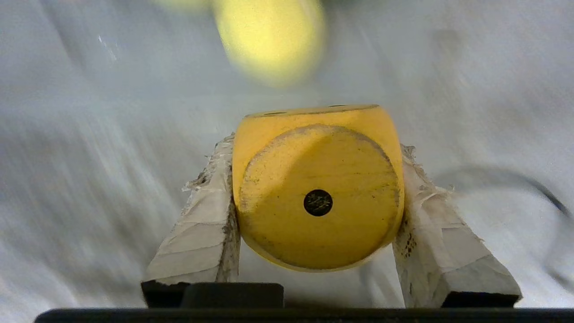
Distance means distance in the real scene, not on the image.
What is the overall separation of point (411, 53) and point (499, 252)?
0.291 meters

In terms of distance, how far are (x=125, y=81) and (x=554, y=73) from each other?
1.118 ft

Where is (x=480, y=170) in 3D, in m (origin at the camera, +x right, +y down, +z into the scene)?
(0.188, 0.006, 0.278)

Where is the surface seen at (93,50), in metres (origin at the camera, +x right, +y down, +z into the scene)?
(-0.155, -0.090, 0.229)

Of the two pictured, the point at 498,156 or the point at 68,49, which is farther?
the point at 498,156

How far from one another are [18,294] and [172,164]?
501 mm

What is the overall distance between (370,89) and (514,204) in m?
0.213

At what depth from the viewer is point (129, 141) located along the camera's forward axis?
0.936 feet

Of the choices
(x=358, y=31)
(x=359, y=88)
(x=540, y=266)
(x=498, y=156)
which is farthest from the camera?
(x=540, y=266)

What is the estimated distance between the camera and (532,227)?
322mm

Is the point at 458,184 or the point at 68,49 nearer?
the point at 68,49

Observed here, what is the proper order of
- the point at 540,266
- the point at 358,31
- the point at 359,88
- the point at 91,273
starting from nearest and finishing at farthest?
the point at 358,31
the point at 359,88
the point at 540,266
the point at 91,273

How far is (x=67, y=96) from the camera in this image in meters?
0.257

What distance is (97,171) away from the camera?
12.39 inches

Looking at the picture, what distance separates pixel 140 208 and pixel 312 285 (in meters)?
0.266

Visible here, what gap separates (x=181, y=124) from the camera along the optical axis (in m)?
0.268

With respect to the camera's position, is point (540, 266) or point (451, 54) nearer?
point (451, 54)

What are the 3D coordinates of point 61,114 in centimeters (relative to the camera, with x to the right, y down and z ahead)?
(-21.3, -4.7, 26.9)

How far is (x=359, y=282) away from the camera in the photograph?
0.420 meters

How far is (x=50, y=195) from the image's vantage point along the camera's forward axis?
34.6cm

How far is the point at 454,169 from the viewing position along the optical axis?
0.279 metres

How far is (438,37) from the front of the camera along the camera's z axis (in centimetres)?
20.6

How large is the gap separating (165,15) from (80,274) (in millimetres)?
463
